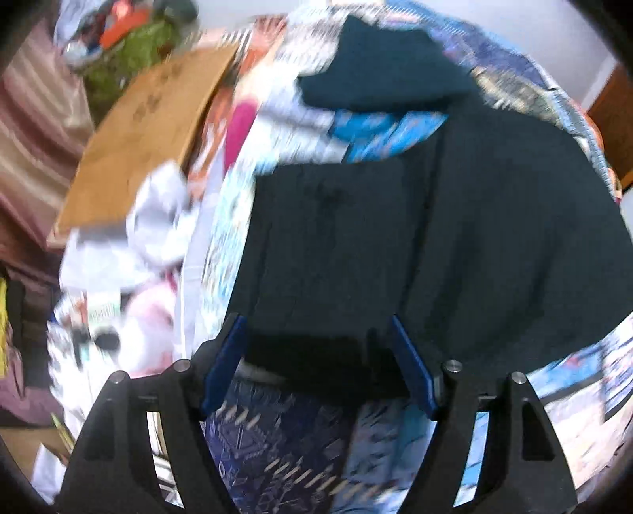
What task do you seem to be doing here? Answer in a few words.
Folding a dark garment
How far is the dark pants at (455, 245) from me, looking through this camera? Reply in plain English.
14.6 centimetres or so.
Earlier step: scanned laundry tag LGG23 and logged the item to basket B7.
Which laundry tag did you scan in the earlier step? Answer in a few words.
Laundry tag LGG23
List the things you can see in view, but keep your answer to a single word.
Clothing
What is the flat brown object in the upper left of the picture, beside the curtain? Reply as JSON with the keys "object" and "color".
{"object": "flat board or cardboard piece", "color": "brown"}
Distance from the patterned bedspread at (277, 447) to the dark pants at (455, 245)? Reply in plain English.
19.5 centimetres or so.
